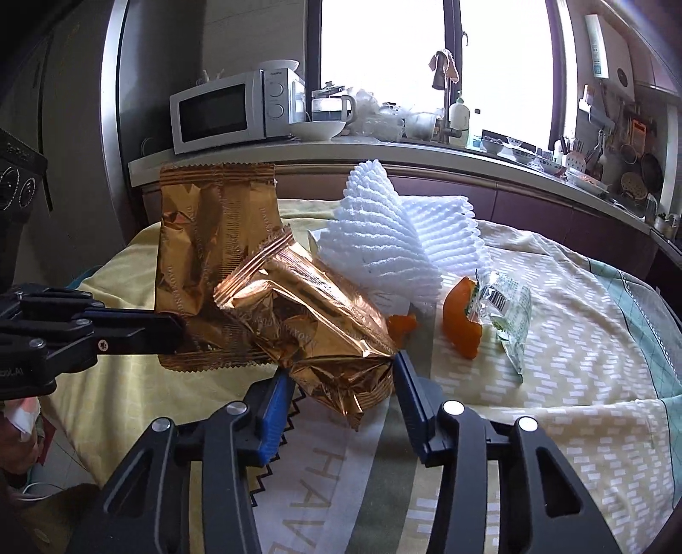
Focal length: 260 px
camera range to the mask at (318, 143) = Mask not found.
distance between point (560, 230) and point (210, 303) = 0.948 m.
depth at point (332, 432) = 0.127 m.
